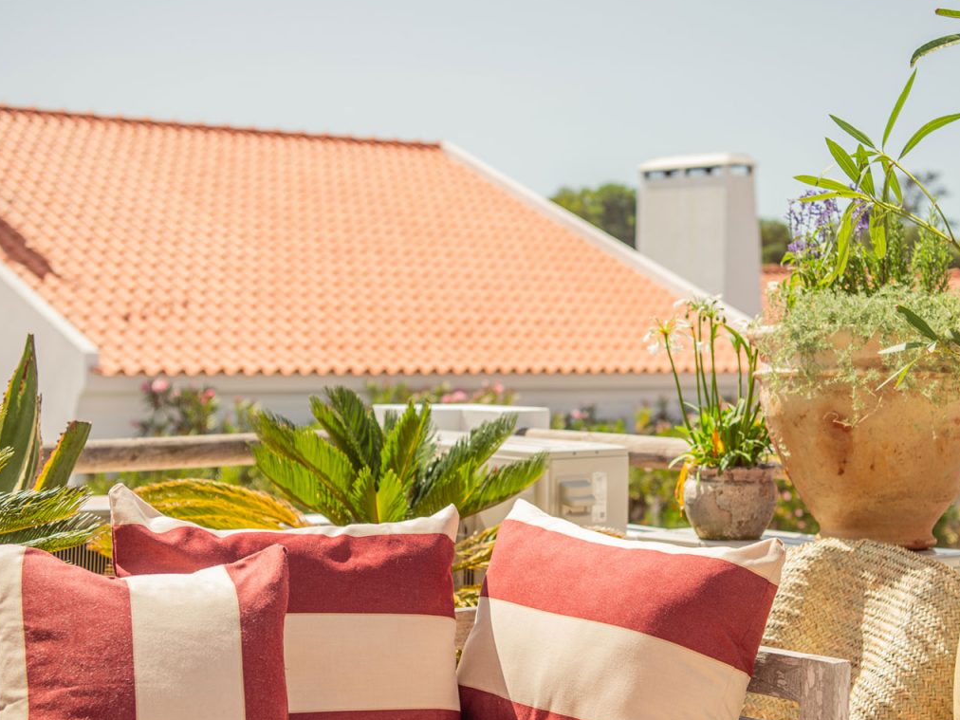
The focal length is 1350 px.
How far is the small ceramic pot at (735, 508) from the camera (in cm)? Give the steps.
Edge pixels: (683, 503), (776, 503)
Actual span ≈ 22.9 cm
Span in the image = 776 − 683 = 93 px
Depth = focal length × actual span ÷ span in the image = 1350 × 22.9 ÷ 93 = 332.4 cm
